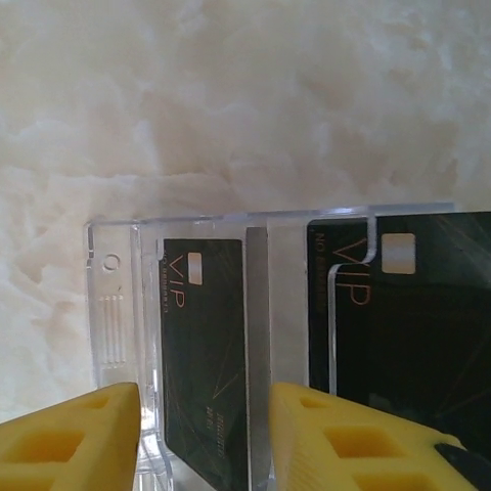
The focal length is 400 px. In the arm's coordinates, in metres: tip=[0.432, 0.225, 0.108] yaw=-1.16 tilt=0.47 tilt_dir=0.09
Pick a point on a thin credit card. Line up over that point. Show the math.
Thin credit card: pixel (201, 270)
Where the gripper would land: (182, 348)
Error right in the picture ≈ 0.005 m
Error up in the picture ≈ 0.028 m
Picture right, in the arm's axes = (cos(yaw), sin(yaw)) = (cos(-1.16), sin(-1.16)) = (0.399, -0.917)
Picture up, in the arm's axes = (-sin(yaw), cos(yaw)) = (0.917, 0.399)
Move = error right × picture right + error up × picture up = 0.005 × (0.399, -0.917) + 0.028 × (0.917, 0.399) = (0.028, 0.007) m
Target = tip + move = (0.432, 0.225) + (0.028, 0.007) = (0.460, 0.232) m
Distance to move = √(0.028² + 0.007²) = 0.029 m
Lined up already (within 0.02 m)? 0.029 ≥ 0.02, so no
